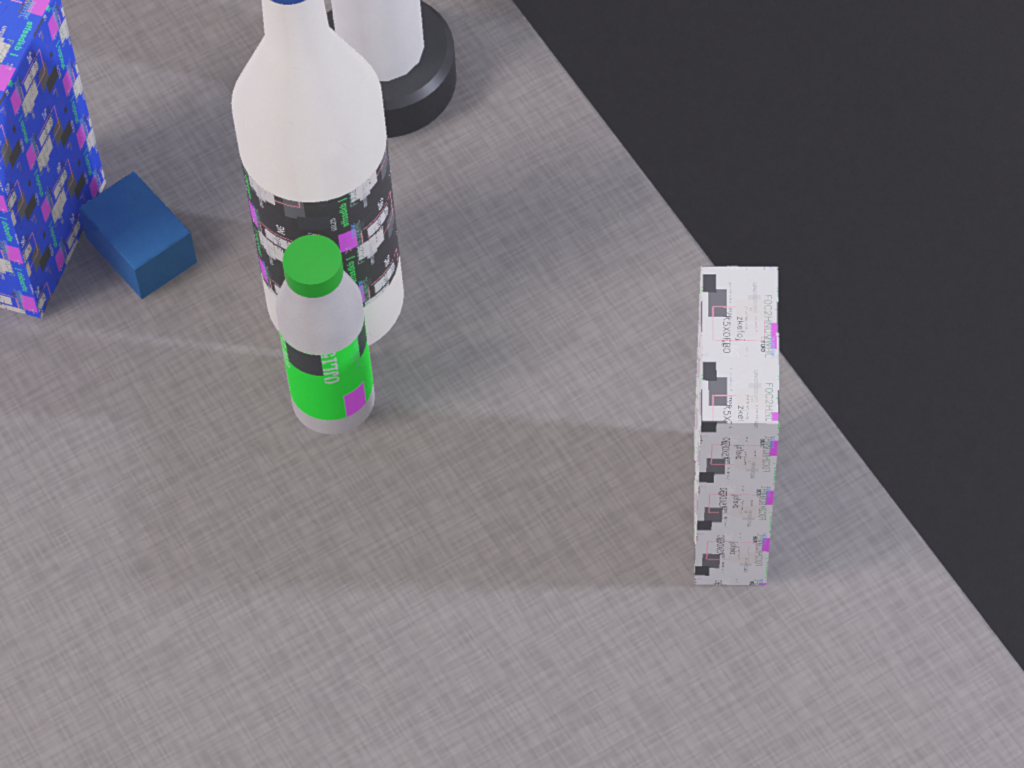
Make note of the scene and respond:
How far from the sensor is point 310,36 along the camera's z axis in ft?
5.119

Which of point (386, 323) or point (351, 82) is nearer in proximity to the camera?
point (351, 82)

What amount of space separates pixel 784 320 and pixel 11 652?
1.113 meters

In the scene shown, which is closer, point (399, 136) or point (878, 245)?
point (399, 136)

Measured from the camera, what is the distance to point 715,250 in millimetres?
2700

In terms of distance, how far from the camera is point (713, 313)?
1572mm

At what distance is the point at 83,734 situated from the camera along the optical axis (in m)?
1.656

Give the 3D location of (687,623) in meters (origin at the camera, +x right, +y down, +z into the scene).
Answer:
(0.091, 0.125, 1.678)

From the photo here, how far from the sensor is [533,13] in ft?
9.292

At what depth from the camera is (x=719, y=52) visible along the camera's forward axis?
2.805 m

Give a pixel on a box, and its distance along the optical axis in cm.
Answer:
(735, 424), 154.3 cm

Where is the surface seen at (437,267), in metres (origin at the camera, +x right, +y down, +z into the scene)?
(-0.041, -0.065, 1.795)

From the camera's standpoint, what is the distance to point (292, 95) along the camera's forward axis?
158.6 cm

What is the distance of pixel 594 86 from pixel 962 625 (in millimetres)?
1193

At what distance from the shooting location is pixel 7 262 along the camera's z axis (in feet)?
5.714

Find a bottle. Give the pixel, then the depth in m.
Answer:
(324, 338), 1.658 m

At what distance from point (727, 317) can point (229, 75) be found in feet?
1.395

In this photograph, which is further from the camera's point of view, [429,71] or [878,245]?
[878,245]

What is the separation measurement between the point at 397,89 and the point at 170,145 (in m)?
0.137
